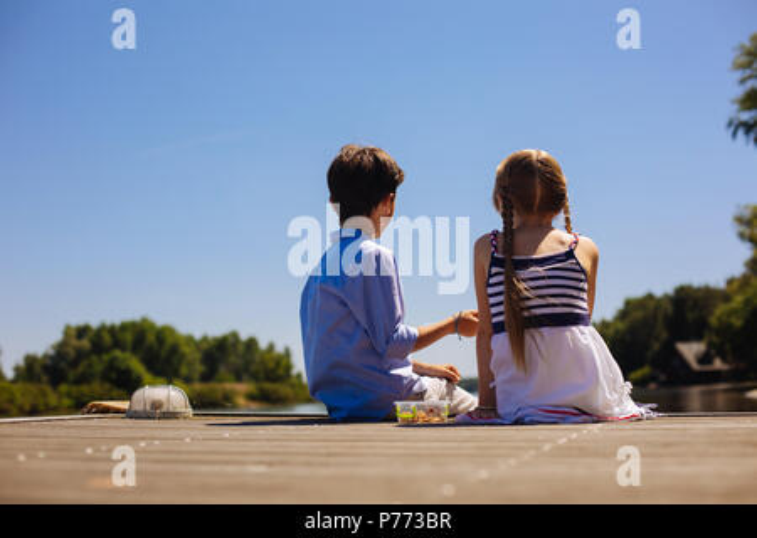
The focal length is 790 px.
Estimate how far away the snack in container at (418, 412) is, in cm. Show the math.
Endpoints: (395, 413), (448, 411)
Actual span ≈ 23.0 cm
Apparent span = sqrt((448 - 395)^2 + (413 - 411)^2) = 53 px
Depth = focal length * actual span / apparent span = 790 * 23.0 / 53 = 342.8 cm
